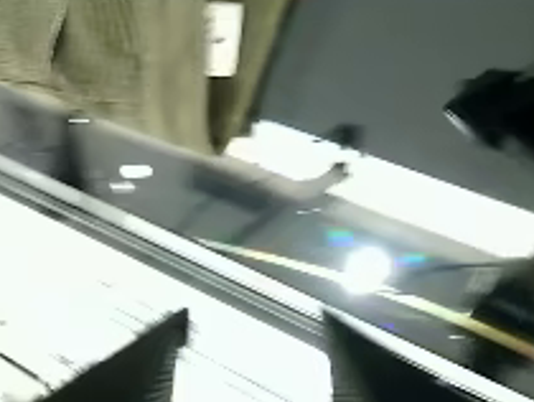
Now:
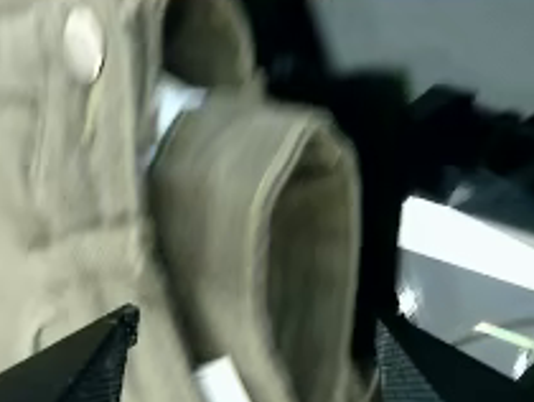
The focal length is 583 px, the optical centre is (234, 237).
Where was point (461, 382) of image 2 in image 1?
on the gripper
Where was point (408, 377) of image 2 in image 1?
on the gripper
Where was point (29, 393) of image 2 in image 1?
on the gripper
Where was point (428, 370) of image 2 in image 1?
on the gripper
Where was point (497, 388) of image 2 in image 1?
on the gripper
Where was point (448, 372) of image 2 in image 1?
on the gripper
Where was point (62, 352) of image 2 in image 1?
on the gripper
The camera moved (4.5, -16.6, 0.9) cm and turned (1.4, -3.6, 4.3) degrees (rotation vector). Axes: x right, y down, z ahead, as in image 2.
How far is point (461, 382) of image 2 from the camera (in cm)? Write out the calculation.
In image 1: it moves with the camera, so can't triangulate
Depth ≈ 11.9 cm
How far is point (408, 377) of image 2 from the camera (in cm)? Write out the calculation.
In image 1: it moves with the camera, so can't triangulate
Depth ≈ 14.2 cm
